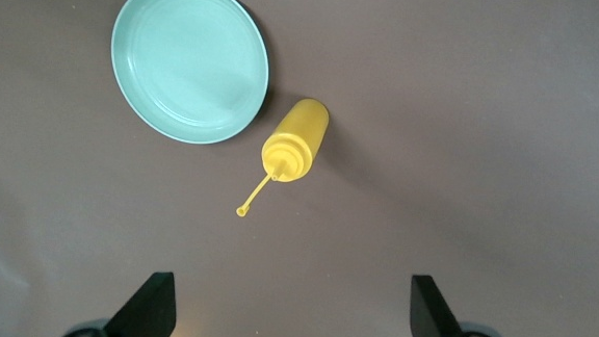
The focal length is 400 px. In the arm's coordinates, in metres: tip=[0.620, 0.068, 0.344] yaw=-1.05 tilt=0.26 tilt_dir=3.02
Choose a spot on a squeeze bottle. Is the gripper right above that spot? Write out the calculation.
Squeeze bottle: at (291, 148)
Going straight down, the gripper lands at: (355, 97)
Error right in the picture ≈ -0.048 m
Error up in the picture ≈ -0.017 m
Picture right, in the arm's axes = (cos(yaw), sin(yaw)) = (cos(-1.05), sin(-1.05)) = (0.498, -0.867)
Picture up, in the arm's axes = (-sin(yaw), cos(yaw)) = (0.867, 0.498)
Move = error right · picture right + error up · picture up = -0.048 · (0.498, -0.867) + (-0.017) · (0.867, 0.498) = (-0.039, 0.033) m
Goal = tip + move = (0.620, 0.068) + (-0.039, 0.033) = (0.581, 0.101) m
Length of the move = √((-0.039)² + 0.033²) = 0.051 m
Lined up (within 0.02 m)? 0.051 ≥ 0.02, so no
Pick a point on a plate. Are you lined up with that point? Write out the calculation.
Plate: at (189, 54)
Going straight down, the gripper lands at: (355, 97)
Error right in the picture ≈ -0.205 m
Error up in the picture ≈ 0.049 m
Picture right, in the arm's axes = (cos(yaw), sin(yaw)) = (cos(-1.05), sin(-1.05)) = (0.498, -0.867)
Picture up, in the arm's axes = (-sin(yaw), cos(yaw)) = (0.867, 0.498)
Move = error right · picture right + error up · picture up = -0.205 · (0.498, -0.867) + 0.049 · (0.867, 0.498) = (-0.060, 0.202) m
Goal = tip + move = (0.620, 0.068) + (-0.060, 0.202) = (0.560, 0.270) m
Length of the move = √((-0.060)² + 0.202²) = 0.211 m
Lined up (within 0.02 m)? 0.211 ≥ 0.02, so no
